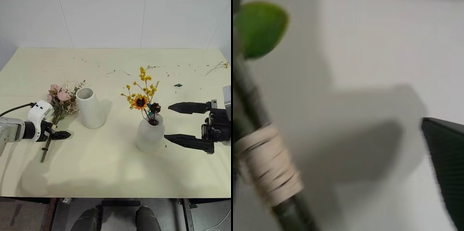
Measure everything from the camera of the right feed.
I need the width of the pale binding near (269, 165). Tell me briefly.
About 1.5 cm, judging by the image.

